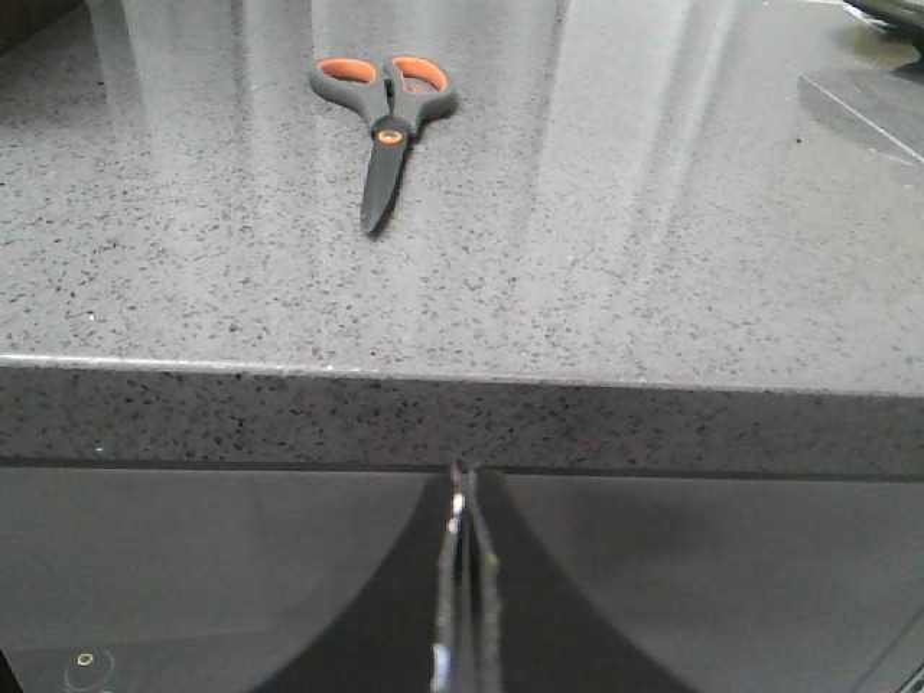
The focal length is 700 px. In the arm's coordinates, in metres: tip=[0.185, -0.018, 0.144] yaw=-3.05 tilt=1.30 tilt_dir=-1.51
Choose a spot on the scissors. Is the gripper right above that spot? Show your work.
Scissors: at (383, 94)
Going straight down, the gripper lands at: (458, 659)
Error right in the image ≈ -0.035 m
Error up in the image ≈ 0.292 m
Image right, in the arm's axes = (cos(yaw), sin(yaw)) = (cos(-3.05), sin(-3.05)) = (-0.996, -0.091)
Image up, in the arm's axes = (-sin(yaw), cos(yaw)) = (0.091, -0.996)
Move = error right × image right + error up × image up = -0.035 × (-0.996, -0.091) + 0.292 × (0.091, -0.996) = (0.061, -0.288) m
Target = tip + move = (0.185, -0.018) + (0.061, -0.288) = (0.246, -0.306) m
Length of the move = √(0.061² + (-0.288)²) = 0.294 m
Lined up (within 0.02 m)? 0.294 ≥ 0.02, so no
